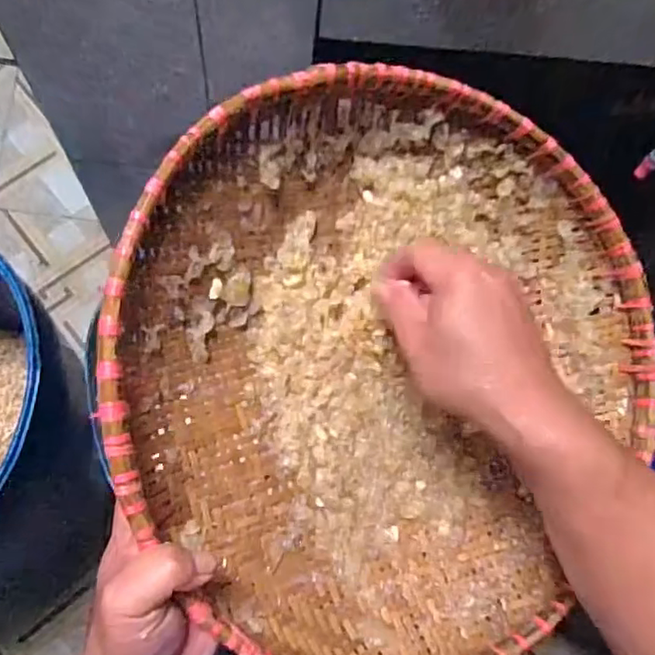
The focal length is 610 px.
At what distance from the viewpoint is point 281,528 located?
39.1cm

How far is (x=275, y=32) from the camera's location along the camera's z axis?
0.760 meters

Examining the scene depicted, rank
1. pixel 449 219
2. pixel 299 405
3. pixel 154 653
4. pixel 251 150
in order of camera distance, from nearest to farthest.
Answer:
1. pixel 154 653
2. pixel 251 150
3. pixel 299 405
4. pixel 449 219

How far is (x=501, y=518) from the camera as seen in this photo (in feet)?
1.485

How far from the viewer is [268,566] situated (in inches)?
14.96

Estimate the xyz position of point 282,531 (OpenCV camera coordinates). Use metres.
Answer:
(-0.031, 0.136, 0.391)

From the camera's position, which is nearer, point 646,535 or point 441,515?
point 646,535

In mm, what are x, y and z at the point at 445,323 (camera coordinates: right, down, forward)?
(64, 0, 354)

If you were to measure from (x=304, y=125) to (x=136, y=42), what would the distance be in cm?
52.8

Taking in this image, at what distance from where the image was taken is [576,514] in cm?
32.6

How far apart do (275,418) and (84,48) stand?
64.7 centimetres

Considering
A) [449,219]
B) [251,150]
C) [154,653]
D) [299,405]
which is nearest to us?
[154,653]

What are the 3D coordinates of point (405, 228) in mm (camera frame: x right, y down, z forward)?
(52, -66, 450)

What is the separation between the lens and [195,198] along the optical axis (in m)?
0.357

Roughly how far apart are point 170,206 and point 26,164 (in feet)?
4.682

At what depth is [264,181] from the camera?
1.269 ft

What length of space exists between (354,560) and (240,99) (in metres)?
0.300

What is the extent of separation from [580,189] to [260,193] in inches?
8.54

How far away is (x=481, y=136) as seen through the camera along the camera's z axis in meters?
0.440

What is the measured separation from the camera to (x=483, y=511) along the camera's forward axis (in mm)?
453

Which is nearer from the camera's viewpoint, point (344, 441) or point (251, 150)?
point (251, 150)

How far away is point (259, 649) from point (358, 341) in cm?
21.2

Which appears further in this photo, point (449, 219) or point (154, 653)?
point (449, 219)
